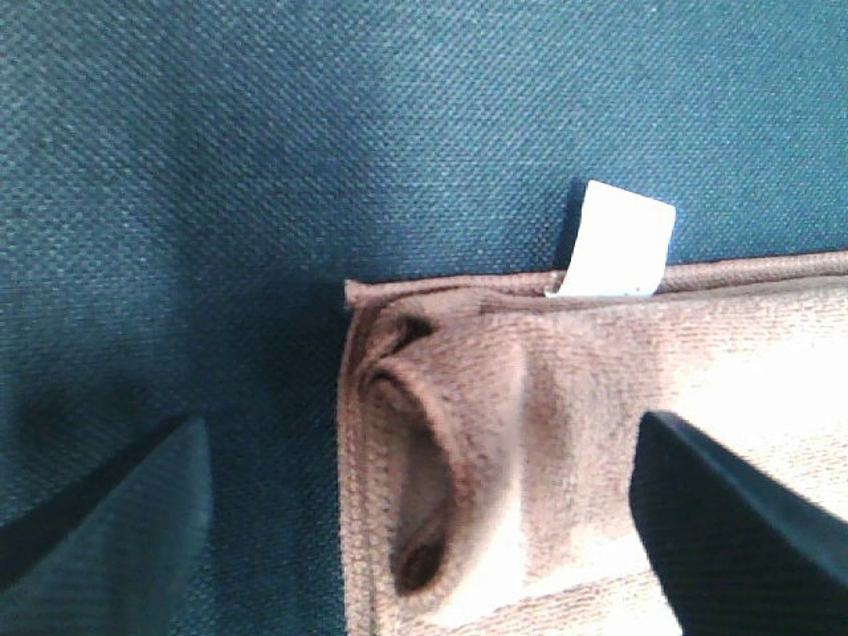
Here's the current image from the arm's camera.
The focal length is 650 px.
Input: Which direction, left or right, aligns the end effector with the blue cloth at [213, 159]? Use a full sentence.
Output: Relative to my fingers, the blue cloth at [213, 159] is on my left.
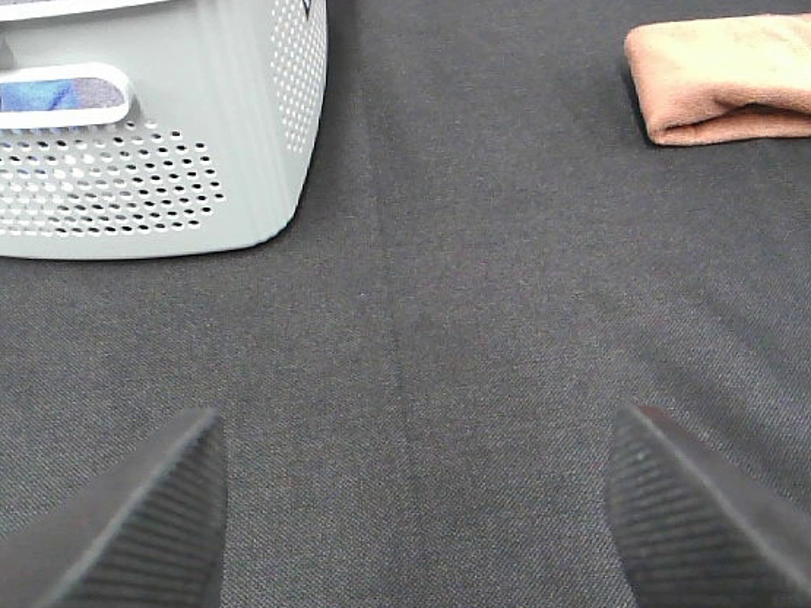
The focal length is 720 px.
Input: Which direction, left or right, aligns the end effector with the blue cloth at [56, 95]? Use a full sentence.
Output: Relative to my fingers, the blue cloth at [56, 95] is on my left.
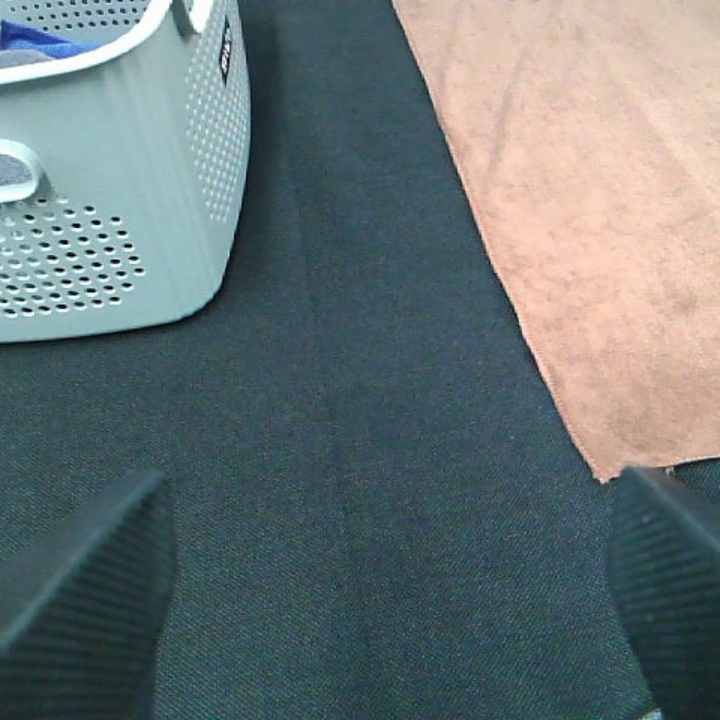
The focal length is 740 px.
Input: Which direction, left or right, aligns the end effector with the grey perforated basket at [114, 146]? Use a full sentence.
Output: Relative to my fingers, the grey perforated basket at [114, 146] is on my left.
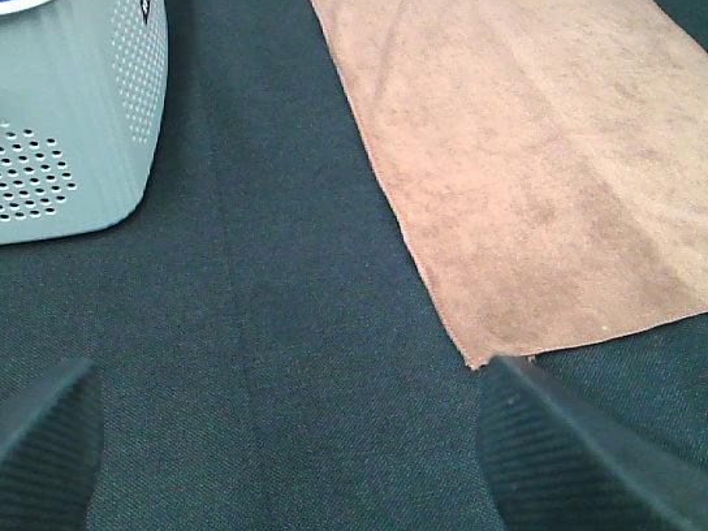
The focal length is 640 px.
Input: Which direction, left or right, aligns the end effector with the grey perforated basket at [50, 74]? Use a full sentence.
Output: Relative to my fingers, the grey perforated basket at [50, 74] is on my left.
